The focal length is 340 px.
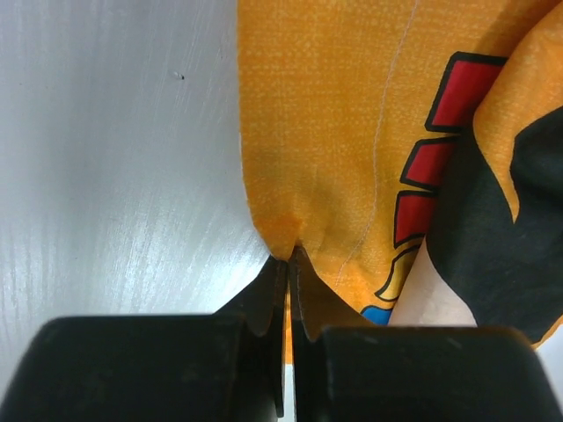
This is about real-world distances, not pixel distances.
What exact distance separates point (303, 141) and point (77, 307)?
12.1 cm

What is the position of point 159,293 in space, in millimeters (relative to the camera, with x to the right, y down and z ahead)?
(-55, 36, 149)

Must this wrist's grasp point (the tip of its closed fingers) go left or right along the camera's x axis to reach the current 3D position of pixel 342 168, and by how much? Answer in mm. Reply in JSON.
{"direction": "right", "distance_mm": 19}

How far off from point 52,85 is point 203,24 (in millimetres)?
44

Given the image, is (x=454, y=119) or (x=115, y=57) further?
(x=454, y=119)

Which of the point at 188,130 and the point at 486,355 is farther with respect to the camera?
the point at 188,130

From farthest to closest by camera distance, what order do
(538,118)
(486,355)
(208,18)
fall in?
(538,118), (208,18), (486,355)

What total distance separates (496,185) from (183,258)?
0.117m

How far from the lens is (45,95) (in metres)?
0.091

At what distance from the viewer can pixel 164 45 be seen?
0.288 ft

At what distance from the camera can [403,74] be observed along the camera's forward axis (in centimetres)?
10.5

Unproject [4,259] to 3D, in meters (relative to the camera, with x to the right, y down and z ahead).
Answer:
(-0.104, 0.018, 0.125)

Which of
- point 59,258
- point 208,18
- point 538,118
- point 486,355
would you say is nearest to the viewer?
point 486,355

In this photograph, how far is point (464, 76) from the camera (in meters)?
0.107

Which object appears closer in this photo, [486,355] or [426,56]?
[486,355]

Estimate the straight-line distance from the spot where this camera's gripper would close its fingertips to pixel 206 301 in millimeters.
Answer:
44

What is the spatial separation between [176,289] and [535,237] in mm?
144

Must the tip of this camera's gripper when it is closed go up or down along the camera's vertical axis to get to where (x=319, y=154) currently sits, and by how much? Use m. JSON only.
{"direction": "up", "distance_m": 0.038}

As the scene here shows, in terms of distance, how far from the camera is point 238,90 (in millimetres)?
98

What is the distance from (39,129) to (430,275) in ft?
0.467

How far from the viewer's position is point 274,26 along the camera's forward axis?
0.090m

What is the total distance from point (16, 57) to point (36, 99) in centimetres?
1.1

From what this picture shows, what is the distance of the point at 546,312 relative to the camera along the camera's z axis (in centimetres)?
15.2

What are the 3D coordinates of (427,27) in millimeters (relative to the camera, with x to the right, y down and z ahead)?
(40, -52, 97)

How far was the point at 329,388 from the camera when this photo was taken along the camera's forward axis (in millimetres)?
31

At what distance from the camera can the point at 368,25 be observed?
0.309 feet

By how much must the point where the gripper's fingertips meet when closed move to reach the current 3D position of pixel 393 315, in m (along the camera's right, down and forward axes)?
(0.049, 0.029, 0.009)
